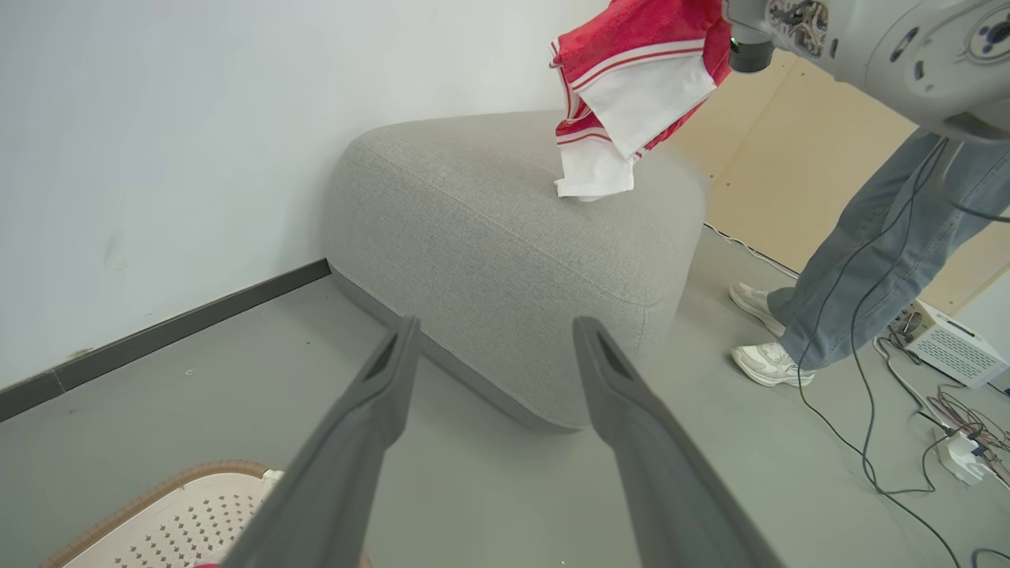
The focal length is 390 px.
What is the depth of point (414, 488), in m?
0.533
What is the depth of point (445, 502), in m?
0.532
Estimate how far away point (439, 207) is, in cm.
52.4
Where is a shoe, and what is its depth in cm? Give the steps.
Pixel: (766, 364)
Edge pixels: (773, 342), (773, 385)
Apparent span = 385 - 342 = 43 px
Actual span ≈ 11.0 cm
Distance from the camera = focal length × actual span / apparent span = 390 × 11.0 / 43 = 99.8 cm
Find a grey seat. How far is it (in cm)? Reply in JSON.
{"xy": [461, 249], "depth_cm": 51.9}
